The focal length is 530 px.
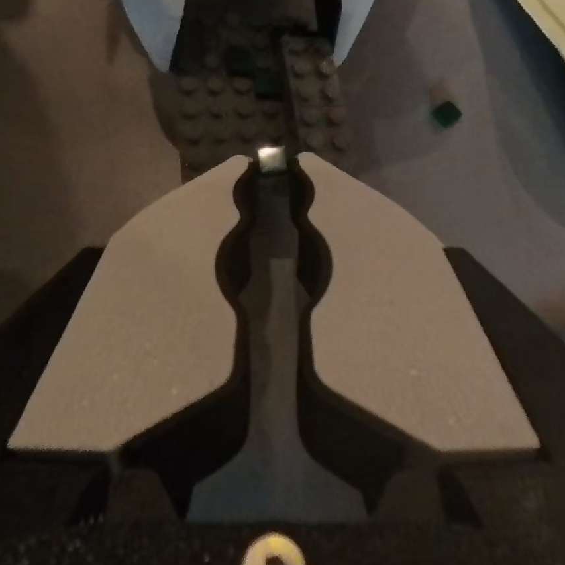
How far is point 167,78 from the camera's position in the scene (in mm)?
184

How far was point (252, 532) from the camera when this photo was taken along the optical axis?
57 millimetres

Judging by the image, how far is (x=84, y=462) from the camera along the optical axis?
6.7 cm

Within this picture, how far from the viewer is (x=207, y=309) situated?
84 mm

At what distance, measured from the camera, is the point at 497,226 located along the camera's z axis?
0.606 feet

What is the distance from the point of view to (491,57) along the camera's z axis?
195mm

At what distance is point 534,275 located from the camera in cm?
18.3

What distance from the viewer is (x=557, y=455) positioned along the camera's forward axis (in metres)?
0.068

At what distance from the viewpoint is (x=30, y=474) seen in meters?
0.065
